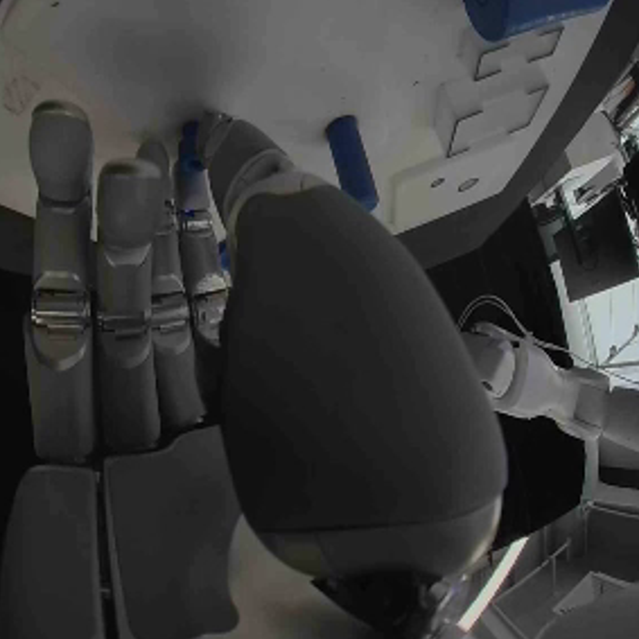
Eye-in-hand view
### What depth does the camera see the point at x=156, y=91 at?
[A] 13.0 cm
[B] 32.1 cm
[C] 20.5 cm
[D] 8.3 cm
[D]

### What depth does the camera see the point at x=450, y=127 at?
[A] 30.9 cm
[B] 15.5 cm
[B]

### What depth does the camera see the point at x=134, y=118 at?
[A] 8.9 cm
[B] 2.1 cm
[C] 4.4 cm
[A]

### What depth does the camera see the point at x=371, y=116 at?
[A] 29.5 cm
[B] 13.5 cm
[B]

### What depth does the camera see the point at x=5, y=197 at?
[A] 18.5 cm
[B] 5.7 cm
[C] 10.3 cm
[C]

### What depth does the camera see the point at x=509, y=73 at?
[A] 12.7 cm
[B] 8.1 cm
[A]

